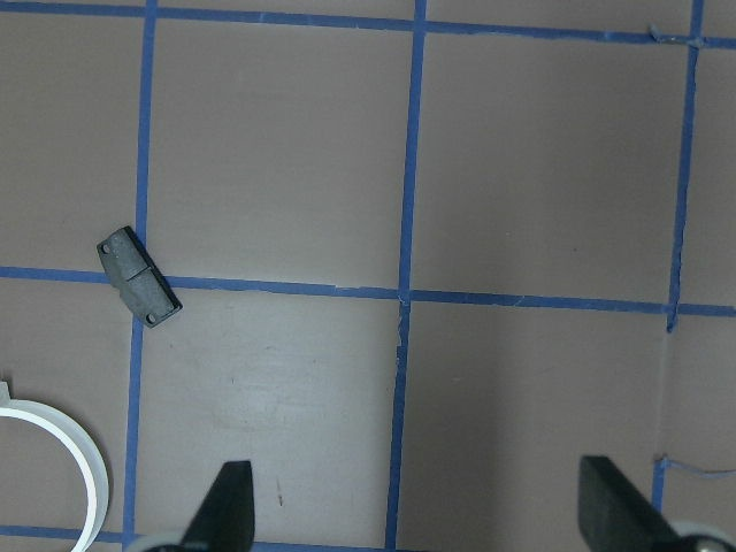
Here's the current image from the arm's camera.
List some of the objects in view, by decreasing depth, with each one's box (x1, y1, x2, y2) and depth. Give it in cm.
1. black plastic part: [97, 227, 182, 328]; 47.2 cm
2. white curved plastic part: [0, 382, 109, 552]; 46.9 cm

